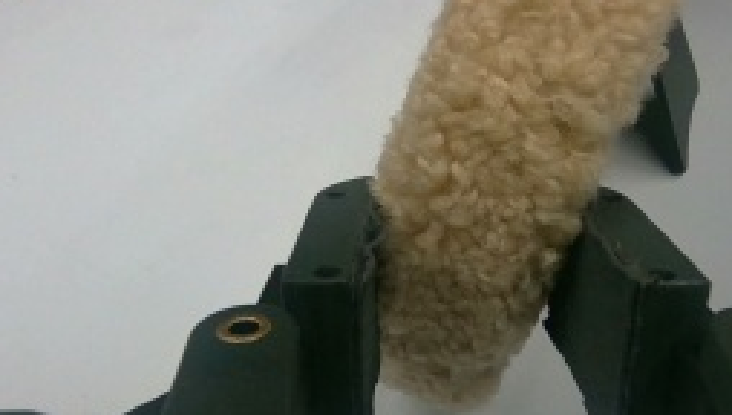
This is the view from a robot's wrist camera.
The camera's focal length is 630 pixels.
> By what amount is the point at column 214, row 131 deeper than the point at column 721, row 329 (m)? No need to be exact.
0.19 meters
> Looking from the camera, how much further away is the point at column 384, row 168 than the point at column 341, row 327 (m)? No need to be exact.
0.02 meters
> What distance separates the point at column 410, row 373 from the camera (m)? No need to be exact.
0.11 meters
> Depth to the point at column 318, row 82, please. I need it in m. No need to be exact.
0.28 meters
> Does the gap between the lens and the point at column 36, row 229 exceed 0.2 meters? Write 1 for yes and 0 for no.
1
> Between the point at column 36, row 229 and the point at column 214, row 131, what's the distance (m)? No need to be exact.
0.08 meters
